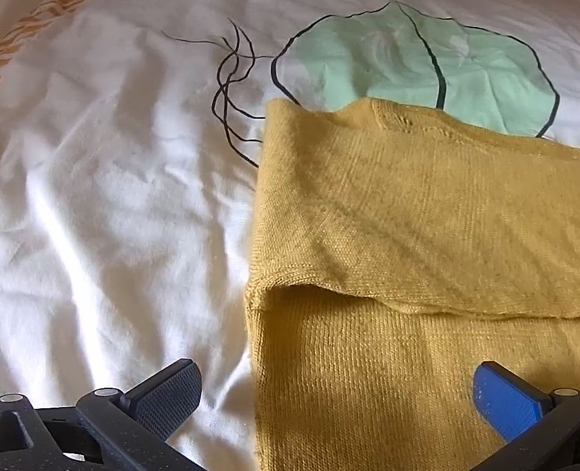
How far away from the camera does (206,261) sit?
18.1 cm

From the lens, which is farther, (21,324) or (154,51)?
(154,51)

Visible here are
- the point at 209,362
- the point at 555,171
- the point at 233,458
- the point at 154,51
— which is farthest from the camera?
the point at 154,51

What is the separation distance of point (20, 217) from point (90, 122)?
3.09 inches

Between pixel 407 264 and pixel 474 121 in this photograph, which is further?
pixel 474 121

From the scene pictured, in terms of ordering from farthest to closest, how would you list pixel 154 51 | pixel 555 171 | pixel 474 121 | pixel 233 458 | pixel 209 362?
1. pixel 154 51
2. pixel 474 121
3. pixel 555 171
4. pixel 209 362
5. pixel 233 458

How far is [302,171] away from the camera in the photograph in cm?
20.3

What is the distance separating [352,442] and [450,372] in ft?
0.147

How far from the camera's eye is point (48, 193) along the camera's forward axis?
0.671 ft

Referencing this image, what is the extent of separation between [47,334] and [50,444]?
97mm

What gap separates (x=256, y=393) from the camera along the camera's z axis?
0.458 ft

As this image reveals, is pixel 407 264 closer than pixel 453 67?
Yes

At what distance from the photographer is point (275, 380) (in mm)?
143

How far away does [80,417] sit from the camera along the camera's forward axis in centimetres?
8.3

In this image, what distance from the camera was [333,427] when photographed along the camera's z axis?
5.19 inches

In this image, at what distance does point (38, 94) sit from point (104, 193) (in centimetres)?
15.4

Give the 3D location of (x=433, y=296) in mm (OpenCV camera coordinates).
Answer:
(54, 23, 158)

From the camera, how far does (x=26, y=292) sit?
0.164 m

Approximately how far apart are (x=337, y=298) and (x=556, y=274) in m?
0.099

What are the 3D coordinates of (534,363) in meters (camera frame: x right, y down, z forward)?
(0.093, 0.049, 0.143)

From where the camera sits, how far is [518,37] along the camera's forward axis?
0.359 metres

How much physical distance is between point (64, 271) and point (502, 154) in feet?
0.768

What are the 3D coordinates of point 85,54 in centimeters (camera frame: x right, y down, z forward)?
(-17.7, -15.5, 32.1)
